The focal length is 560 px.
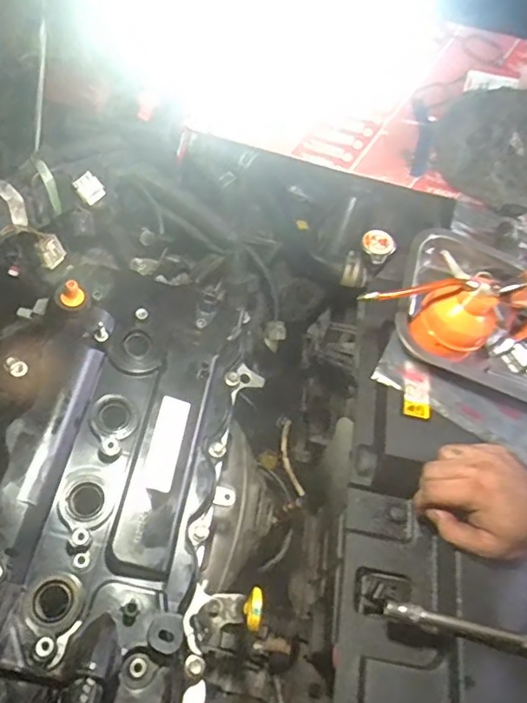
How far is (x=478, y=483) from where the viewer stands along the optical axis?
51.4 cm

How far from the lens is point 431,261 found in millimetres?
683

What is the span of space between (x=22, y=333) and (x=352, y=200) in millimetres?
512

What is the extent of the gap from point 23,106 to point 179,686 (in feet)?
2.057

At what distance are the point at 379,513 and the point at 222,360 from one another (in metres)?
0.225

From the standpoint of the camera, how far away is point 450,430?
0.590 m

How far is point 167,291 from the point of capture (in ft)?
1.984

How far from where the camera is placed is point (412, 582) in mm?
542

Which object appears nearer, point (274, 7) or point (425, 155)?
point (425, 155)

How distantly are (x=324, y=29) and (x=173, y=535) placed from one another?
2.862 feet

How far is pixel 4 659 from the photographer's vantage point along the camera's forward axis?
404 millimetres

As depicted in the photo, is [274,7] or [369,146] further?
[274,7]

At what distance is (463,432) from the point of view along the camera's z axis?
592mm

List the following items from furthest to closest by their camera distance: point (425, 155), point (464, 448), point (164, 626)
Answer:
point (425, 155) > point (464, 448) > point (164, 626)

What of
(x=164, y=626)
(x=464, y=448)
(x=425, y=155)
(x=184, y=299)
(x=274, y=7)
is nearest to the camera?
(x=164, y=626)

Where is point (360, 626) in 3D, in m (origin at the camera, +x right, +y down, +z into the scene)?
(0.088, 0.250, 0.523)

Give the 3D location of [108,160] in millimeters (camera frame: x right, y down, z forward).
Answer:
(-183, -224, 645)

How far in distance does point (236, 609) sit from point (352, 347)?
36.8 cm

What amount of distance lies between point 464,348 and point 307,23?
70.8 cm

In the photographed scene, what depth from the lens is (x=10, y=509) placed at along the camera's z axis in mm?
456

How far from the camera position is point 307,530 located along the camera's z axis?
1.055 meters

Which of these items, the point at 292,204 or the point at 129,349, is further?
the point at 292,204

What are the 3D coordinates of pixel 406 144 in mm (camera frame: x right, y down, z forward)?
(203, -294, 788)
